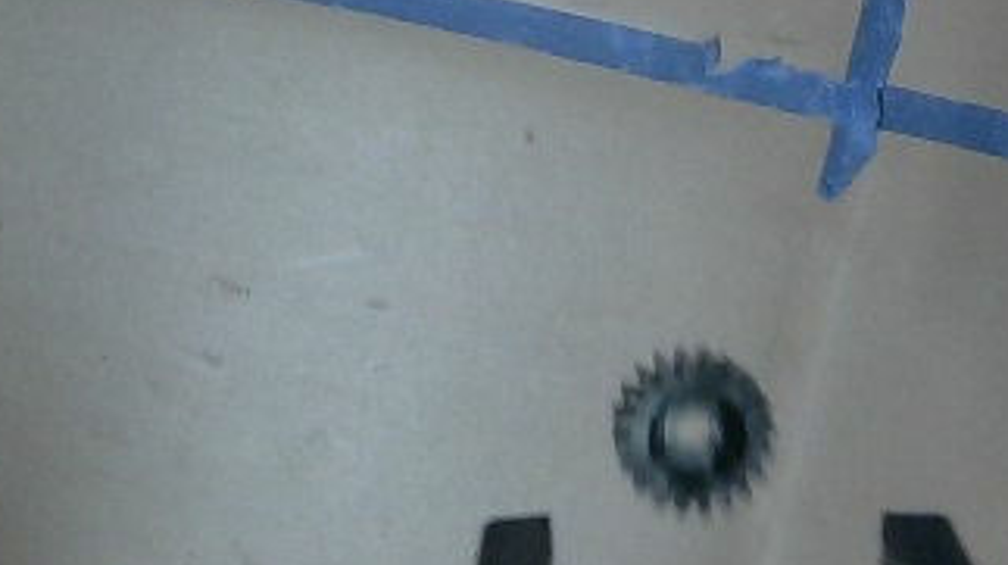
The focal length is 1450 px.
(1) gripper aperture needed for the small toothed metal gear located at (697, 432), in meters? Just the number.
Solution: 0.035
